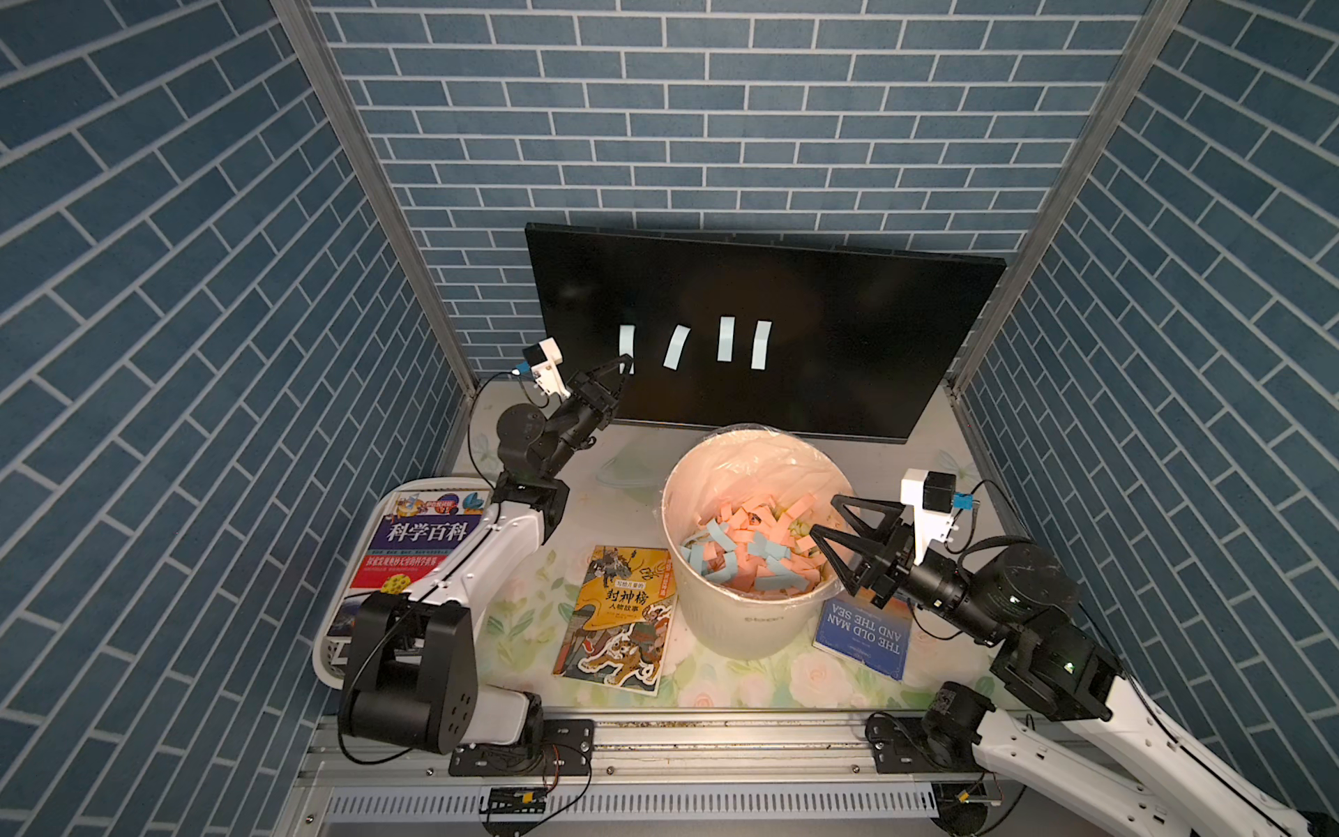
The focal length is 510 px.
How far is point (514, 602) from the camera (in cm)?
89.2
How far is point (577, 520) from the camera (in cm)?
103.6
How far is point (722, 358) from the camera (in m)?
0.735
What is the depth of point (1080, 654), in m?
0.477
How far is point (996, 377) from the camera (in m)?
1.135
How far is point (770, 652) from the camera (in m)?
0.836
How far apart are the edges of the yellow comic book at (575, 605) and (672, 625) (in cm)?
17.4
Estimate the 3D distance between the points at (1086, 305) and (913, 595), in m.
0.670
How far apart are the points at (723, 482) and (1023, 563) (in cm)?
44.3
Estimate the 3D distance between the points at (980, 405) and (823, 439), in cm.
51.9
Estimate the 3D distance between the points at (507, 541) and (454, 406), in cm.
77.8
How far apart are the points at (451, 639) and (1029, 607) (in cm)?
48.8
